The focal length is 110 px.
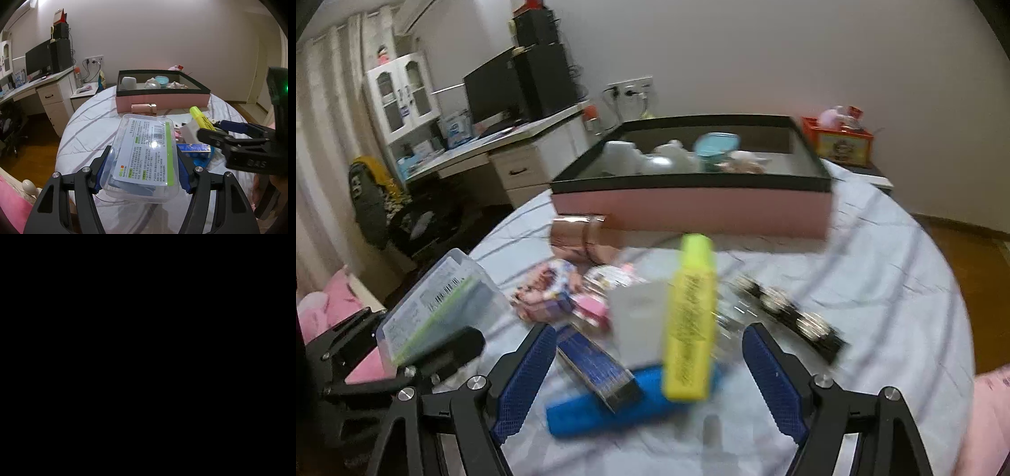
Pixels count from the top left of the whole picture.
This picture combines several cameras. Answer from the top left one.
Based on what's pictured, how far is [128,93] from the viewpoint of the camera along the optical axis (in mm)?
253

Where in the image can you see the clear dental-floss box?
[144, 154]

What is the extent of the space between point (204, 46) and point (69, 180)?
6.176ft

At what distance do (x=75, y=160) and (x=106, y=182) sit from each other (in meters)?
0.13

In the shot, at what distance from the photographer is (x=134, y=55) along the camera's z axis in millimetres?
1200

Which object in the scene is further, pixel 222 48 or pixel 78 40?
pixel 222 48

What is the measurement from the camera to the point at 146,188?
0.07 metres

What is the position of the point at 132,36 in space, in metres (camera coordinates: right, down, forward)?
(-0.103, -0.966, 1.050)

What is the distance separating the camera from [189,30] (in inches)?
41.48

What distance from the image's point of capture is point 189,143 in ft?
0.59

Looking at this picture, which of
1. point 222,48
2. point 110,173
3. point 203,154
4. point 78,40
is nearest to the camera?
point 110,173

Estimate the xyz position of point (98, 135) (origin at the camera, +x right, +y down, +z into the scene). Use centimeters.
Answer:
(-8.6, 3.3, 20.7)

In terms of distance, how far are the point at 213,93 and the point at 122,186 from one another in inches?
86.90

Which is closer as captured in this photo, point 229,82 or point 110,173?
point 110,173

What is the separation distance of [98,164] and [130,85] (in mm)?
295

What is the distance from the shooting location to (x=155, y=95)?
0.26 m

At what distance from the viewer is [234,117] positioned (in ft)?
0.87

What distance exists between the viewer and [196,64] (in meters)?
1.37
